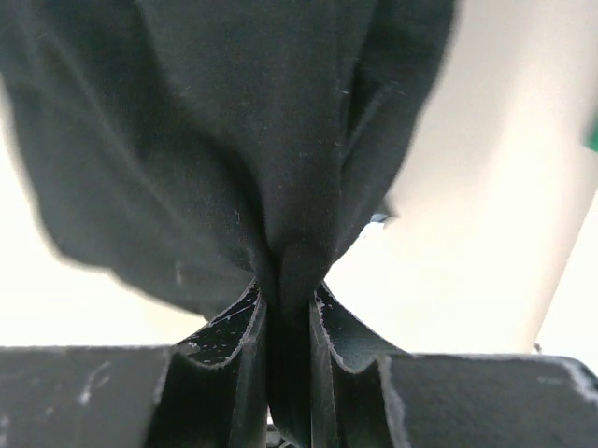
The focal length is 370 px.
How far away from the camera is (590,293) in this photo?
36.5cm

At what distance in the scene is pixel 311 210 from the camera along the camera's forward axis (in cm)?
14.3

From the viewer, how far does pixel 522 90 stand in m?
0.262

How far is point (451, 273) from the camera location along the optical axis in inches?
13.46

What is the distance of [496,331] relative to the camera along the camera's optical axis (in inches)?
15.11

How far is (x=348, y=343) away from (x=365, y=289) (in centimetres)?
27.6

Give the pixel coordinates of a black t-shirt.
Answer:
(215, 121)

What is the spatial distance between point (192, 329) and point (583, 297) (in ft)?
1.296

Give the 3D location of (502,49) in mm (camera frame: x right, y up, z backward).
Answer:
(139, 122, -248)

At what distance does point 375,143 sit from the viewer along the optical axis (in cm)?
22.8

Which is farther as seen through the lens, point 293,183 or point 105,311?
point 105,311

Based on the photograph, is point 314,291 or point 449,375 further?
point 314,291

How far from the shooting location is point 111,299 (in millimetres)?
334

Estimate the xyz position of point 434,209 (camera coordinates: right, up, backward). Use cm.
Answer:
(11.4, 1.5, -30.7)

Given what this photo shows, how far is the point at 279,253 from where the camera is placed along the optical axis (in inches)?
5.37

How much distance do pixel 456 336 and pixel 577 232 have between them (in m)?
0.151

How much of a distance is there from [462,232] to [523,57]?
0.141 m

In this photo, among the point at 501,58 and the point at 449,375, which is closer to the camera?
the point at 449,375
